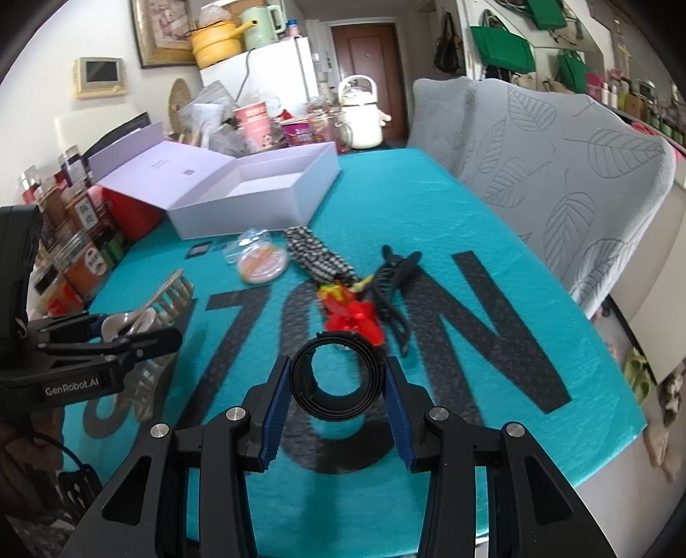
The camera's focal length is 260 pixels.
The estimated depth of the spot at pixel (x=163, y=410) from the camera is 6 inches.
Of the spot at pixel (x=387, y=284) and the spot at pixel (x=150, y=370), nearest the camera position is the spot at pixel (x=150, y=370).
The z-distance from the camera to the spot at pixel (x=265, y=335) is 8 inches.
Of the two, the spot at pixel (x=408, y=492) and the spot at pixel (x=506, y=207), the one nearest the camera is the spot at pixel (x=408, y=492).
